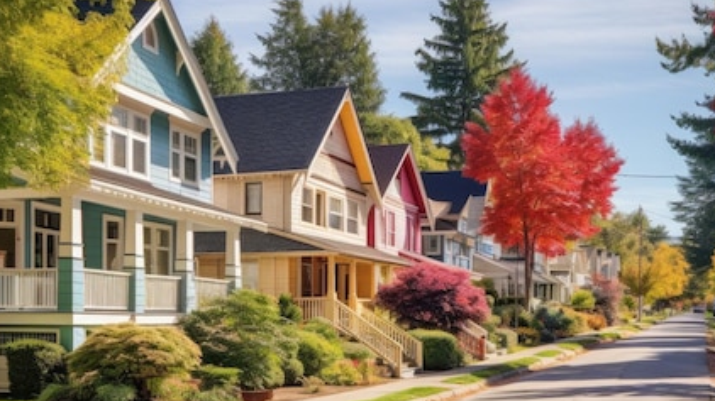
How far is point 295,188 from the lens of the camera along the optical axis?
115ft

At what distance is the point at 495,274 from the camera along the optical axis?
70125 mm

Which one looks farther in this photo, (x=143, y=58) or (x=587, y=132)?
(x=587, y=132)

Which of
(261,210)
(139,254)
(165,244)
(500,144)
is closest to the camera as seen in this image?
(139,254)

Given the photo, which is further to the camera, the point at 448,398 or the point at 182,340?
the point at 448,398

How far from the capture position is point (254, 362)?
22.2 metres

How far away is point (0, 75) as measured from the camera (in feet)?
34.5

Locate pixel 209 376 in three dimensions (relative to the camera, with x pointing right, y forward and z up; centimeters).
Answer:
(-302, 2079, -360)

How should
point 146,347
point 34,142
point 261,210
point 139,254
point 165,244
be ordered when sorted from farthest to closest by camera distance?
point 261,210
point 165,244
point 139,254
point 146,347
point 34,142

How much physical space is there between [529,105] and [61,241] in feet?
108

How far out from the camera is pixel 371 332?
32325mm

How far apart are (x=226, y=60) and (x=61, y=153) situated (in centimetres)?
6896

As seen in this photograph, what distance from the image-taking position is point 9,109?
1051 cm

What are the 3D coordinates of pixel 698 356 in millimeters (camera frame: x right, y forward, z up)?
(13409, 39213, -6125)

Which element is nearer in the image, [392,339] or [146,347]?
[146,347]

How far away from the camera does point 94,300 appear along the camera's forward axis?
2248 cm

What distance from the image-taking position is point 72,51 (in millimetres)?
11689

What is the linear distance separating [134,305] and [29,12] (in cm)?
1391

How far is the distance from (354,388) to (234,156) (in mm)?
8727

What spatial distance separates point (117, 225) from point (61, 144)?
49.9 ft

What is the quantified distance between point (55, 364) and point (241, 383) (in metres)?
3.82

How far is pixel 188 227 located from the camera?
2653 centimetres

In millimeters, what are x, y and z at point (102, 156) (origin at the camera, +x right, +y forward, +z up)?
(-6242, 25104, 1078)
